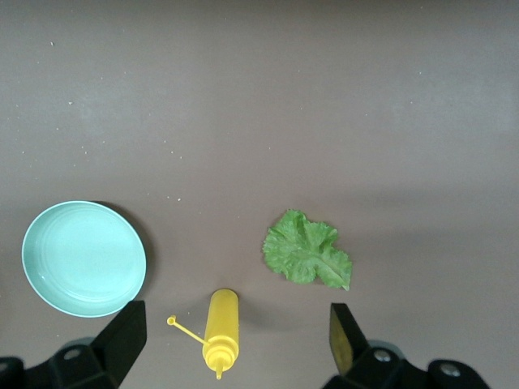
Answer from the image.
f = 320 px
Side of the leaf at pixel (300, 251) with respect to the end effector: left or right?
right
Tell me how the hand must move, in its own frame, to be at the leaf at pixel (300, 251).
7.9 centimeters to the right, 7.4 centimeters down, 35.0 centimeters forward
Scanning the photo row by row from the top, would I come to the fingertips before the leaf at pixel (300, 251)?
nope
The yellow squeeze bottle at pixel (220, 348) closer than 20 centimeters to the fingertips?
nope
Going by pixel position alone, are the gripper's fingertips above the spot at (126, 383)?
yep
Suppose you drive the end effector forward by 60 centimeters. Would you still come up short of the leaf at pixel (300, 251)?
nope
